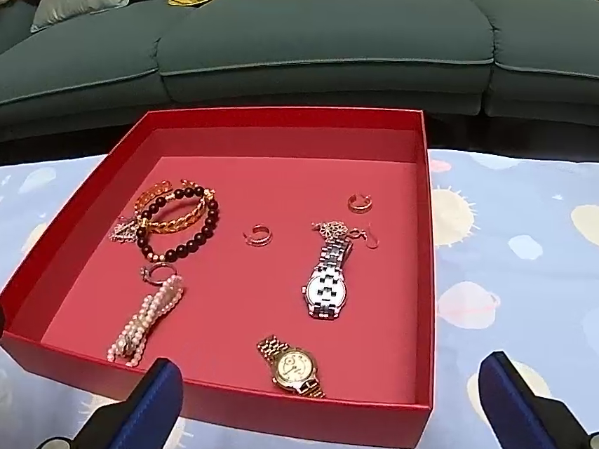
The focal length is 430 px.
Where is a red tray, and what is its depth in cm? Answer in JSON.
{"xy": [285, 168], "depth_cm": 35.2}
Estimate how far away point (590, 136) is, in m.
0.957
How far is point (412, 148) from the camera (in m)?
0.340
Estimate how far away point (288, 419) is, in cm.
17.3
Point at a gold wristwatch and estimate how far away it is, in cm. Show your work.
Location: (293, 367)
Edge pixels: (272, 377), (314, 358)
Apparent span = sqrt((314 - 272)**2 + (377 - 358)**2) = 46 px
True span ~ 2.2 cm
Depth = focal length * true span / apparent span = 430 * 2.2 / 46 = 20.6 cm
